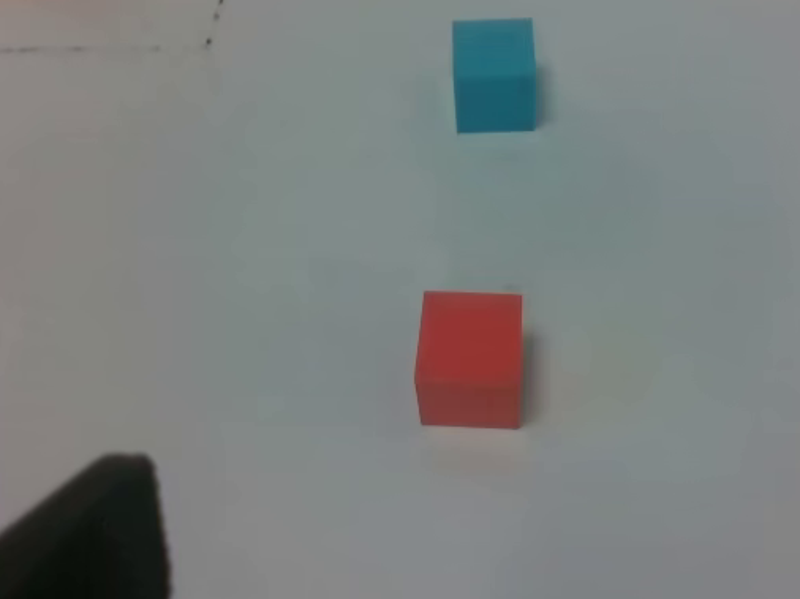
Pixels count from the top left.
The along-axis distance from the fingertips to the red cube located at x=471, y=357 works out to twenty-one centimetres.
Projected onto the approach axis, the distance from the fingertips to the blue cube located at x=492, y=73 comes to thirty-four centimetres.
